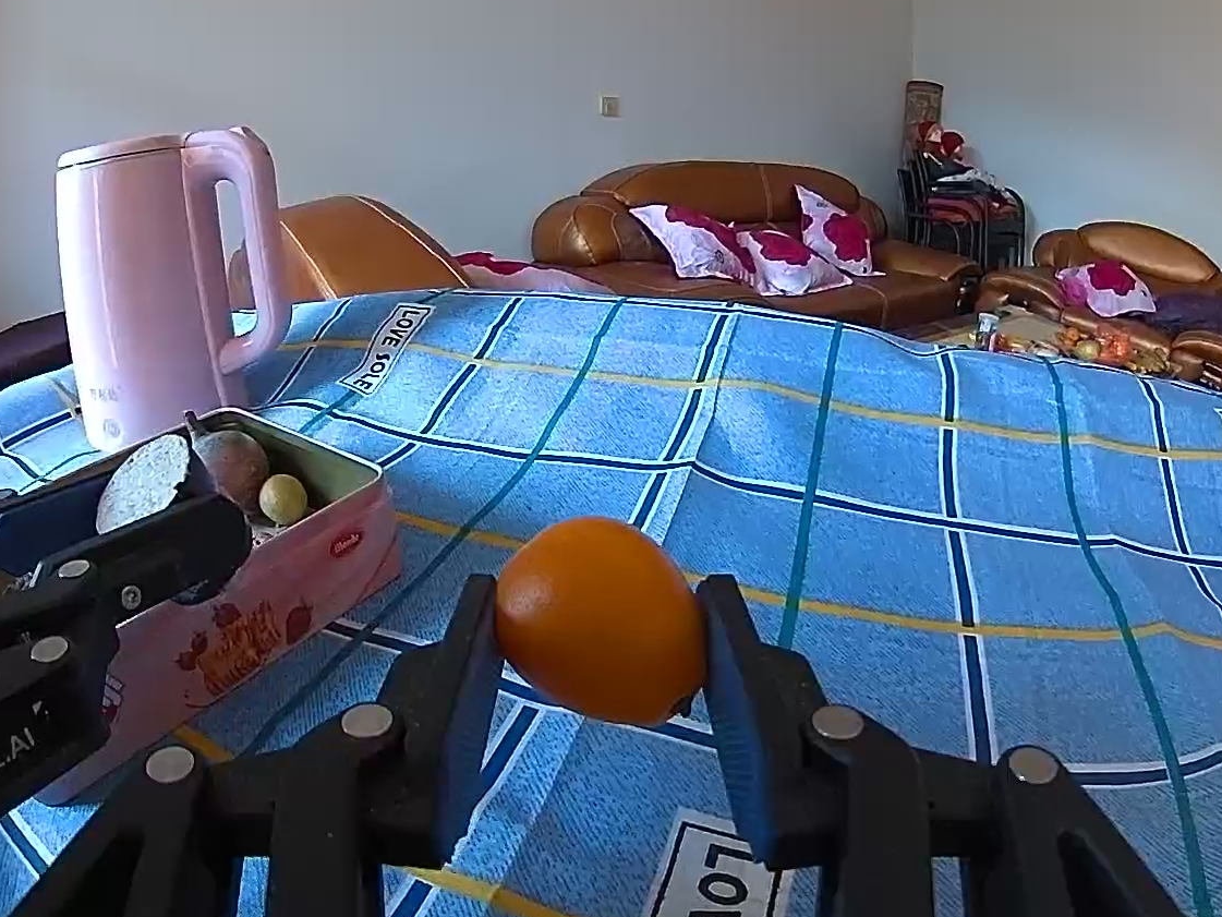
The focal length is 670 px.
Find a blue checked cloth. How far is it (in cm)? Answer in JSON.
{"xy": [1001, 552], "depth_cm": 27.8}
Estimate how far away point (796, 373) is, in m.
0.40
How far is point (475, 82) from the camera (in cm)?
231.9
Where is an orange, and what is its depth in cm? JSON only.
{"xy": [595, 611], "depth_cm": 10.4}
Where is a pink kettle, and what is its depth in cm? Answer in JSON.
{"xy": [159, 350], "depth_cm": 38.3}
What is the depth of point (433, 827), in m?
0.07
